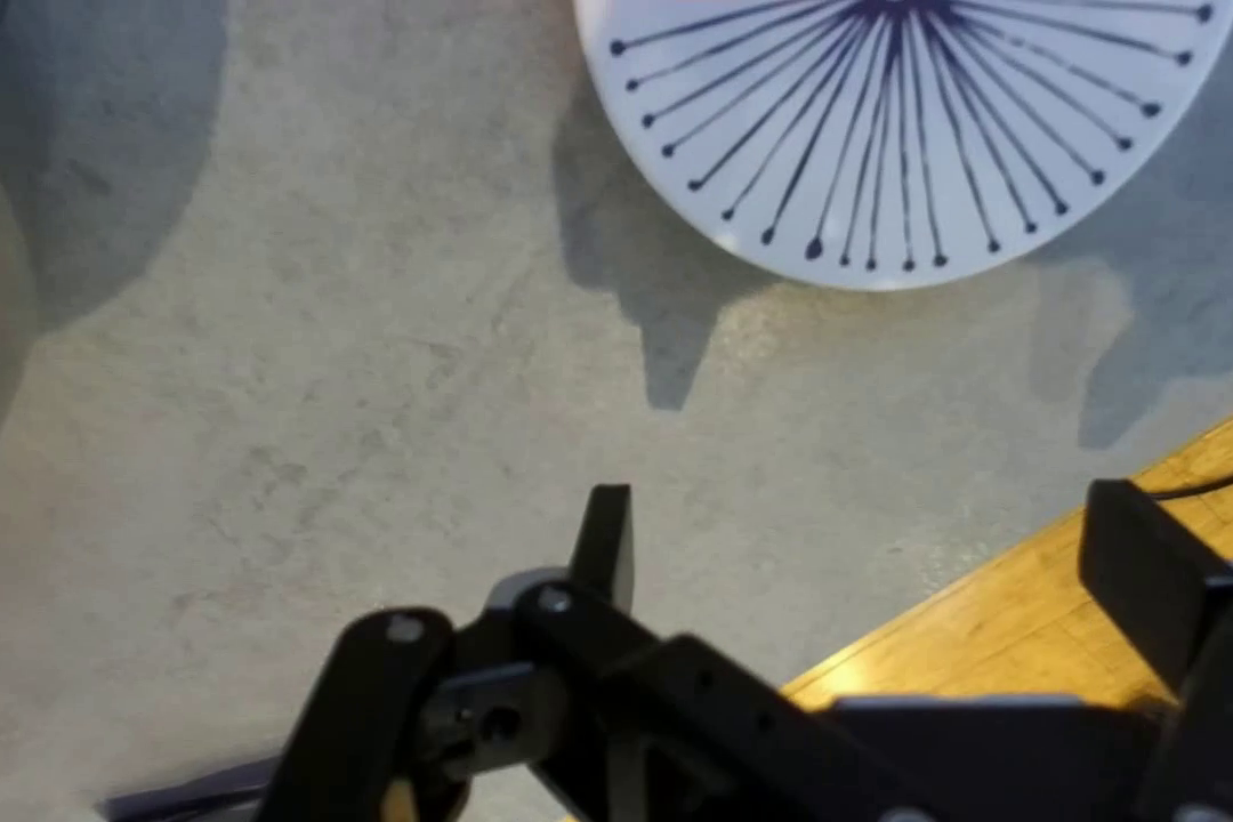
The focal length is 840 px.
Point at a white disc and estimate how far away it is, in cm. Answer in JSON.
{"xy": [879, 138], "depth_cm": 14.6}
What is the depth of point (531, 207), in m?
0.163
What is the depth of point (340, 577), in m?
0.221
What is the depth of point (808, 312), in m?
0.168
